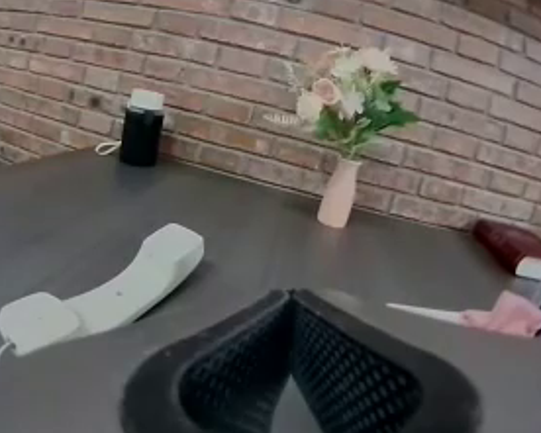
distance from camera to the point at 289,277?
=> 37.4 centimeters
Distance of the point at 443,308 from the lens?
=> 36.8 centimeters
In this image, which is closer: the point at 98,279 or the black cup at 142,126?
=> The point at 98,279
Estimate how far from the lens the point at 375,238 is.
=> 54.7 centimeters
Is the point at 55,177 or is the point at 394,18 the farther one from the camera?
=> The point at 394,18
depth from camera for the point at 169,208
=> 46.4 centimeters
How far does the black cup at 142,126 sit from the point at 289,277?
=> 41.9 centimeters
